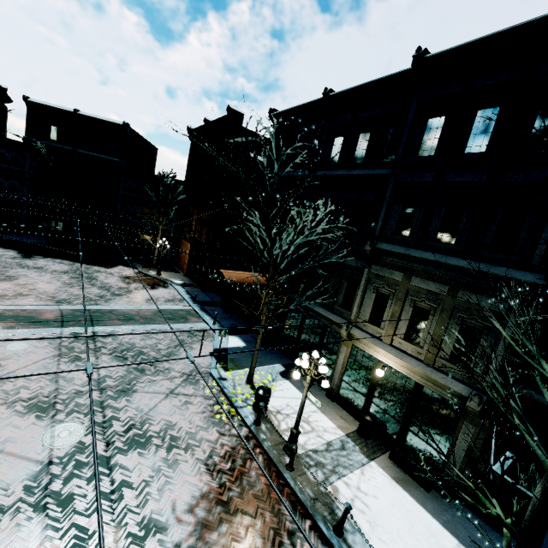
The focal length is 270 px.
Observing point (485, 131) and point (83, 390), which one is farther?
point (83, 390)

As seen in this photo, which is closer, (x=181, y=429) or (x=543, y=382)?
(x=543, y=382)

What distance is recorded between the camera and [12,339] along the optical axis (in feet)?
9.61

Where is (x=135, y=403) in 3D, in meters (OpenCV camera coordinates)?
(-5.03, 4.72, 9.96)

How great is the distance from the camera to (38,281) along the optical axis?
62.4ft

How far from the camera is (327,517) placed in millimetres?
7332

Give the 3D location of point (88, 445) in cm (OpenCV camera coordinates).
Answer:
(-539, 499, 796)

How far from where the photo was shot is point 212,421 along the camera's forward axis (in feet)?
32.6

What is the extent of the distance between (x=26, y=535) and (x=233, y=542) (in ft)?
14.3

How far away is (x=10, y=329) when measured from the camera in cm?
1273

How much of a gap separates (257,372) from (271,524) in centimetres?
670

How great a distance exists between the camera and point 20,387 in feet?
31.2

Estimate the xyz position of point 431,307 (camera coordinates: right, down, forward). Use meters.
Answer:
(5.51, 1.18, 9.55)

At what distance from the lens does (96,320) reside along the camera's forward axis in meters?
15.4

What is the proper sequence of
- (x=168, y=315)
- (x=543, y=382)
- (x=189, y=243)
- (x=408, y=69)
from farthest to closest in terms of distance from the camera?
(x=189, y=243) > (x=168, y=315) > (x=408, y=69) > (x=543, y=382)

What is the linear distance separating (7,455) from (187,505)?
4909mm

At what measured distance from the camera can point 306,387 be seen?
8.72 metres

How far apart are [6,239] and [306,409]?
33.3m

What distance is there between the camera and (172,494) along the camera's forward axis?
23.5ft

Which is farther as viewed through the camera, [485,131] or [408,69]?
[408,69]

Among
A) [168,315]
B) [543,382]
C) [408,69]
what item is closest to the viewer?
[543,382]

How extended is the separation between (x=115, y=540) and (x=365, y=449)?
798 centimetres

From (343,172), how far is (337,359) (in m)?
8.81
